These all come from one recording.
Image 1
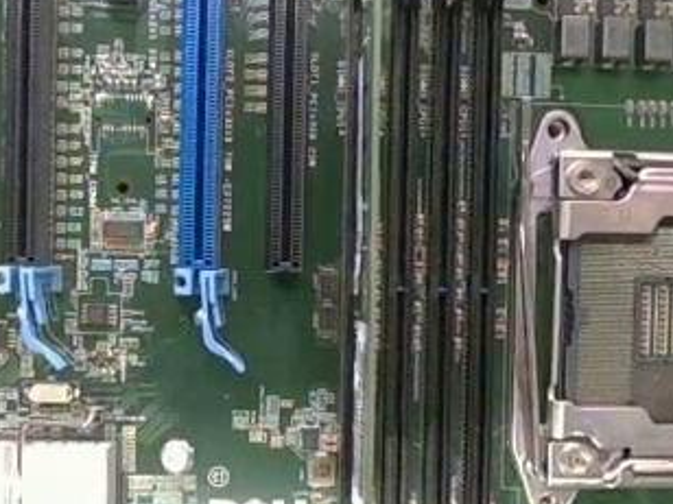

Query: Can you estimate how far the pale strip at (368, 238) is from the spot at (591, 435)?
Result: 2.9 inches
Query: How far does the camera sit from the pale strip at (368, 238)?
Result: 8.2 inches
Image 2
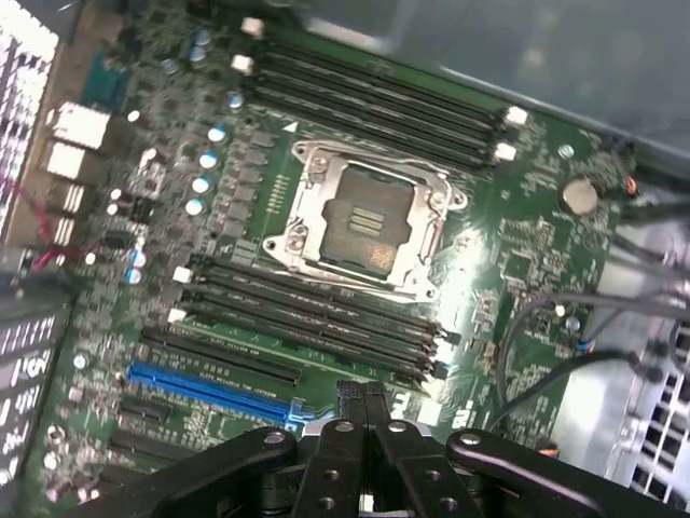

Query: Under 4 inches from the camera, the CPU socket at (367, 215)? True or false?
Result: False
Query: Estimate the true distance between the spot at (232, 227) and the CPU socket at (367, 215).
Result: 2.9 inches
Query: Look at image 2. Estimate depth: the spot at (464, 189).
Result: 9.6 inches
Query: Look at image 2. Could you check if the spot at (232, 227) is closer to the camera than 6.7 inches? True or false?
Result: False
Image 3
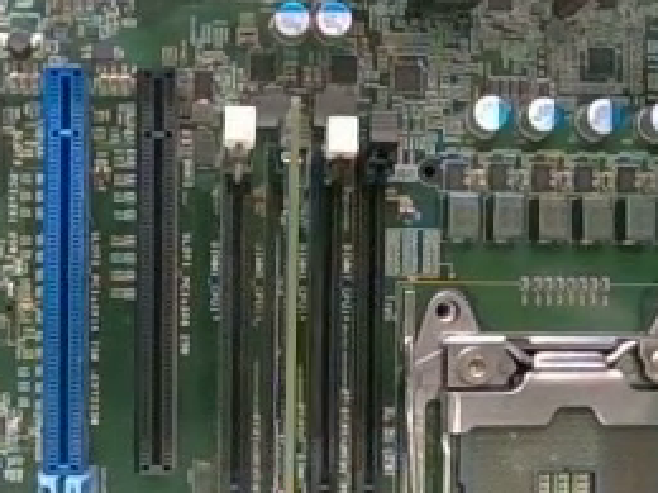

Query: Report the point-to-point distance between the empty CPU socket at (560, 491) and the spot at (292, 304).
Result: 3.0 inches
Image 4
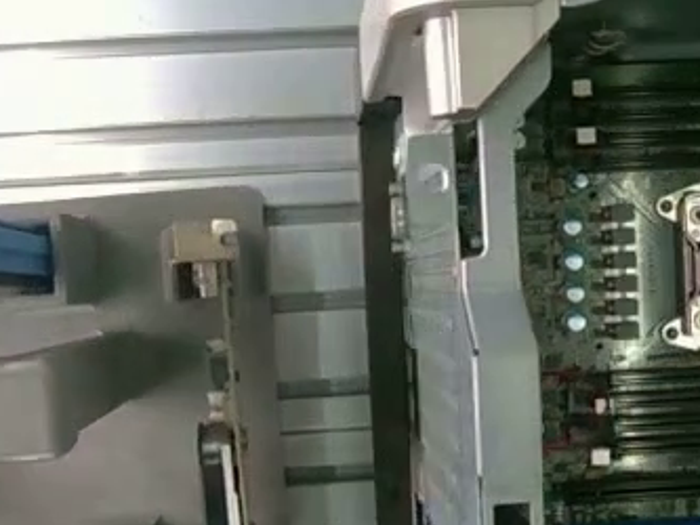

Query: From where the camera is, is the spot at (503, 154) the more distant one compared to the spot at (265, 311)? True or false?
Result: False
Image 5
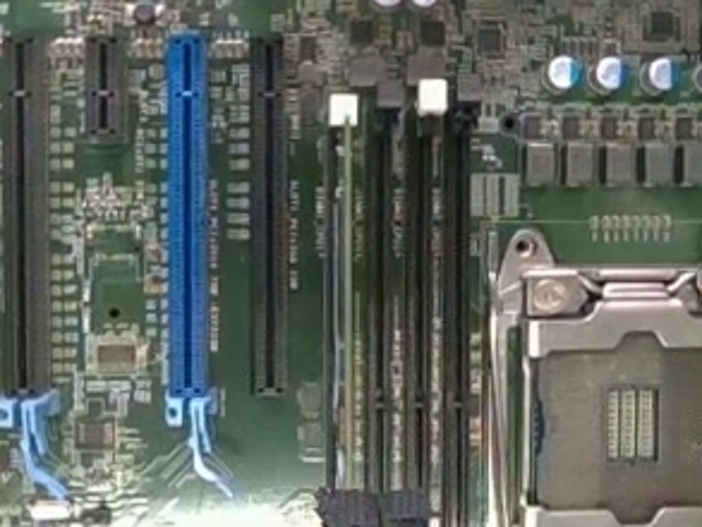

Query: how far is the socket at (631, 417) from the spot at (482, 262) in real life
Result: 2.2 inches
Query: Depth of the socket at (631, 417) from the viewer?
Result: 9.9 inches
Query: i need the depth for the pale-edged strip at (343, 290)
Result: 9.7 inches
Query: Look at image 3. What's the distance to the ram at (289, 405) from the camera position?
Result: 8.8 inches
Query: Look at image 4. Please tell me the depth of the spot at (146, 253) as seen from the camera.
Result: 14.5 inches
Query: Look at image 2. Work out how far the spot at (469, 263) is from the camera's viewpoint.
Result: 9.6 inches
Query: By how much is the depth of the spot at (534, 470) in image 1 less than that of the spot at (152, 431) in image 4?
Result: 6.1 inches
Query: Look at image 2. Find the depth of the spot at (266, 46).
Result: 9.0 inches
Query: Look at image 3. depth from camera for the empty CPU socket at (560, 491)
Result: 9.2 inches
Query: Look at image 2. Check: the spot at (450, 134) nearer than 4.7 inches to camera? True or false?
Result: False
